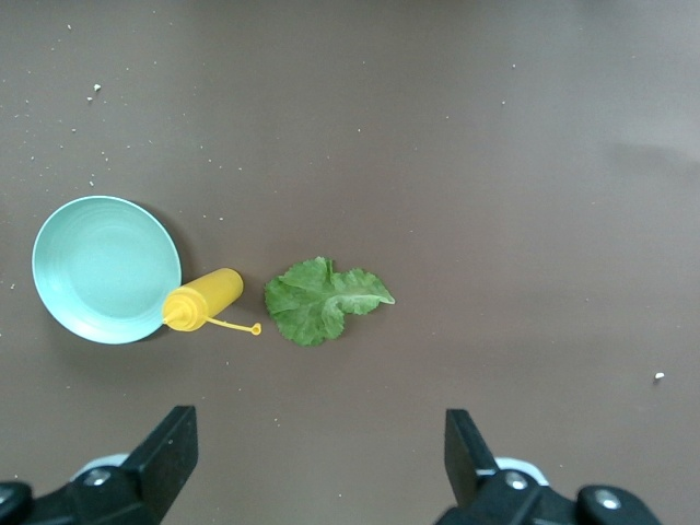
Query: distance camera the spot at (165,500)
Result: About 0.126 m
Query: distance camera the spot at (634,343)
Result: About 0.581 m
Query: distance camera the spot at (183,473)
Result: About 0.139 m
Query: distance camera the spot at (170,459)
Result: About 0.128 m
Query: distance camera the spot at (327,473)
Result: About 0.619 m
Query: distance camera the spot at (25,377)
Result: About 0.604 m
